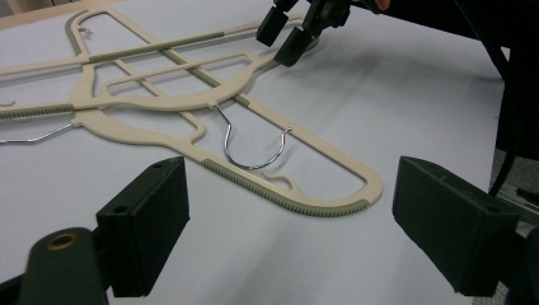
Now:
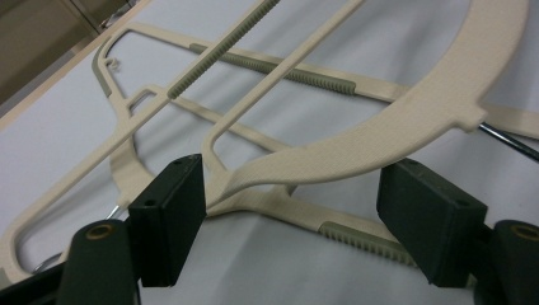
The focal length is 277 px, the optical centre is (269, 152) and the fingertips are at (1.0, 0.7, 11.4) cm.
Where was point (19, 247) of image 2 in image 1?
out of view
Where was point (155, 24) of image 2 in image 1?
[130, 17]
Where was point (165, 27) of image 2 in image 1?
[138, 23]
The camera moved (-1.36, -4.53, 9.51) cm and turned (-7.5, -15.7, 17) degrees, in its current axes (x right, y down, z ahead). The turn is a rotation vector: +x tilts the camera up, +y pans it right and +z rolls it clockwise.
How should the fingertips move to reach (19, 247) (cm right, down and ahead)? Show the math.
Same point in image 1: out of view, so can't triangulate
Estimated depth ≈ 16.4 cm
Right of the camera ≈ -15.0 cm
Down from the camera ≈ 5.7 cm
From the fingertips = (right, down, depth) - fingertips = (-15.0, 5.7, 16.4) - (1.0, 0.7, 11.4) = (-16.0, 5.0, 5.0) cm
Would the fingertips close on that exact spot? no
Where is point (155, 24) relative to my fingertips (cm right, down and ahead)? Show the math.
Same point in image 1: (130, 17)
Lens distortion: small, but the parallax is too slight for a reliable depth
Estimated depth ≈ 29.1 cm
Right of the camera ≈ -12.1 cm
Down from the camera ≈ -13.6 cm
From the fingertips = (right, down, depth) - fingertips = (-12.1, -13.6, 29.1) - (1.0, 0.7, 11.4) = (-13.1, -14.3, 17.7) cm
Would the fingertips close on that exact spot? no
